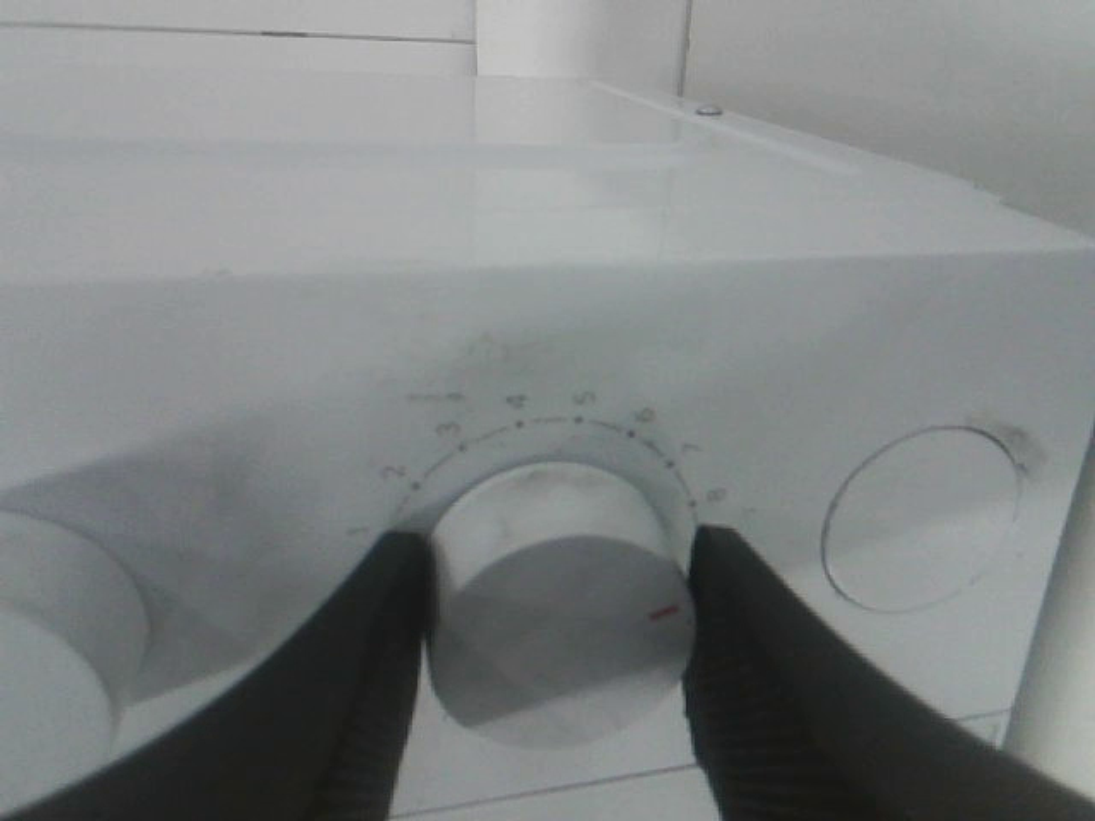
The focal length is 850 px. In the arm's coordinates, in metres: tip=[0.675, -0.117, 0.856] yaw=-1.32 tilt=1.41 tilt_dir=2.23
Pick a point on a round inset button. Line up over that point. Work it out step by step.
Round inset button: at (924, 522)
Going straight down, the gripper lands at: (549, 598)
Offset right in the picture: about -0.010 m, ignoring height (the point only appears right of the landing spot because of the viewpoint)
Offset up in the picture: about -0.010 m, ignoring height (the point only appears above the landing spot because of the viewpoint)
Picture right, in the arm's axes = (cos(yaw), sin(yaw)) = (cos(-1.32), sin(-1.32)) = (0.248, -0.969)
Picture up, in the arm's axes = (-sin(yaw), cos(yaw)) = (0.969, 0.248)
Move = offset right * picture right + offset up * picture up = -0.010 * (0.248, -0.969) + (-0.010) * (0.969, 0.248) = (-0.012, 0.007) m
Target = tip + move = (0.675, -0.117) + (-0.012, 0.007) = (0.663, -0.110) m
Length of the move = sqrt((-0.012)^2 + 0.007^2) = 0.014 m
Lined up before moving (within 0.02 m)? 0.014 < 0.02, so yes
